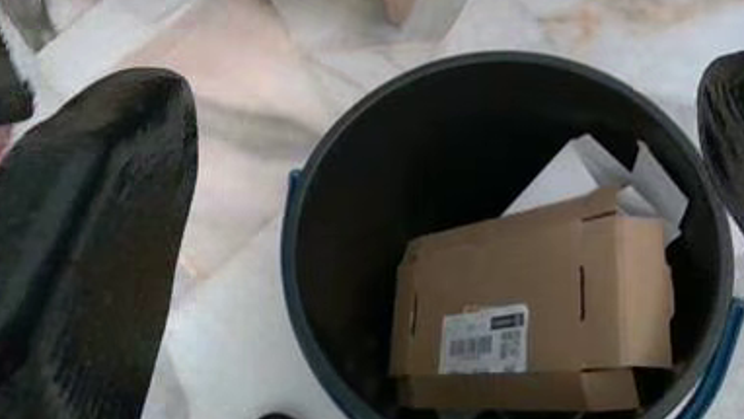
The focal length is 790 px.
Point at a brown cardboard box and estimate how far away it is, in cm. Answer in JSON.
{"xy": [532, 308], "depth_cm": 59.8}
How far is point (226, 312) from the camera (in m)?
0.820
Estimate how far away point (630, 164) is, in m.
0.600
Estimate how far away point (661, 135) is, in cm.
55.1
